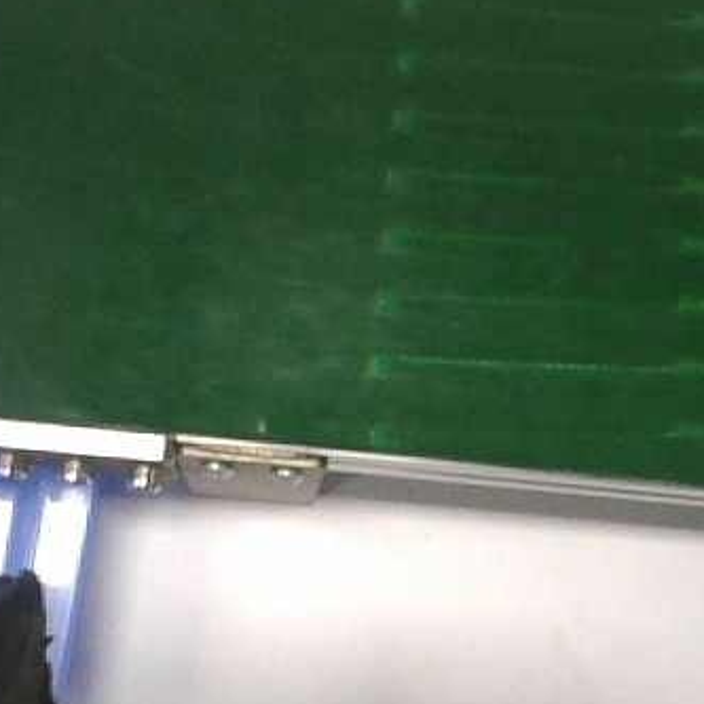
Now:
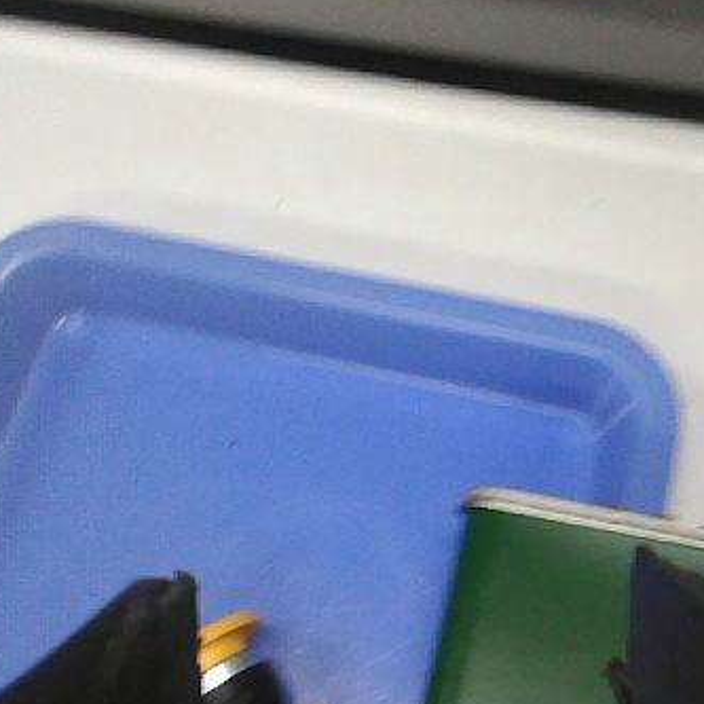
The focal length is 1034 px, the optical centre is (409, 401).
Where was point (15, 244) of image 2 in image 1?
out of view
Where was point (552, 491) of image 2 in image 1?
out of view
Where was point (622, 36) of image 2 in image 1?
out of view
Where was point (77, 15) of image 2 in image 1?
out of view
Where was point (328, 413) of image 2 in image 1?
out of view
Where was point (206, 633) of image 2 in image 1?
out of view
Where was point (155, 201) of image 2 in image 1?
out of view
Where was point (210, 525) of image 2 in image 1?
out of view
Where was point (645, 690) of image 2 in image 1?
on the gripper
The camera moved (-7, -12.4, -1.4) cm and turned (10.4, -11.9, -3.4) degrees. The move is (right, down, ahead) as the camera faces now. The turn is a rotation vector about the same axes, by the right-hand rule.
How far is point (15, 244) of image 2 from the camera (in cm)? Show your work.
Match in image 1: out of view, so can't triangulate
Depth ≈ 37.0 cm
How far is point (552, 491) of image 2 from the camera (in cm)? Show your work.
Match in image 1: out of view, so can't triangulate
Depth ≈ 36.6 cm
